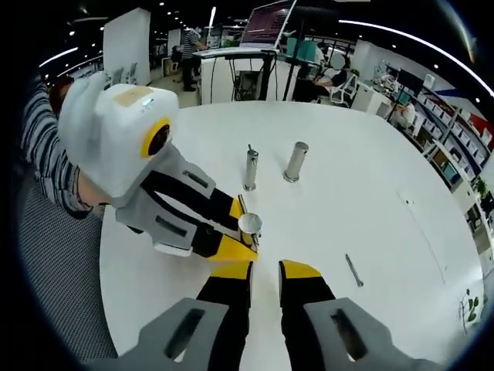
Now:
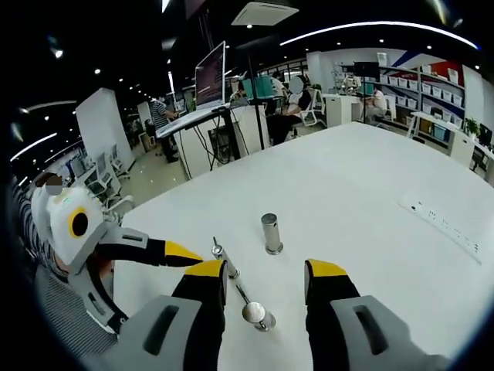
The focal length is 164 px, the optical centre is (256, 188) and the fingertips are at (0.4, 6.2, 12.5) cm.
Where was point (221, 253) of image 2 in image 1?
[256, 158]
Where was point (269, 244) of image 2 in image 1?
[289, 171]
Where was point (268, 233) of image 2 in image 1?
[295, 158]
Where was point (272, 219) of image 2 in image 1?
[304, 147]
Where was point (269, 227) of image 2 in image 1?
[299, 153]
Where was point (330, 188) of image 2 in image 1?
[345, 154]
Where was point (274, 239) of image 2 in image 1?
[295, 168]
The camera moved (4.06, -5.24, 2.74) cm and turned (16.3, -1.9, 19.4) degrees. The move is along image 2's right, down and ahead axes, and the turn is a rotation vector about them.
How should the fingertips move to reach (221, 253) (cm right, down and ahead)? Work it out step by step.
In image 1: (256, 158)
Lens distortion: too large to triangulate
Estimated depth ~ 16.6 cm
Right of the camera ~ -3.8 cm
Down from the camera ~ 7.1 cm
From the fingertips = (right, down, depth) - fingertips = (-3.8, 7.1, 16.6) - (0.4, 6.2, 12.5) = (-4.2, 0.9, 4.1) cm
Between the fingers? no
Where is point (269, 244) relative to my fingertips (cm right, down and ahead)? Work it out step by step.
In image 1: (289, 171)
Lens distortion: too large to triangulate
Estimated depth ~ 21.5 cm
Right of the camera ~ 1.8 cm
Down from the camera ~ 7.6 cm
From the fingertips = (right, down, depth) - fingertips = (1.8, 7.6, 21.5) - (0.4, 6.2, 12.5) = (1.4, 1.4, 9.0) cm
Between the fingers? no
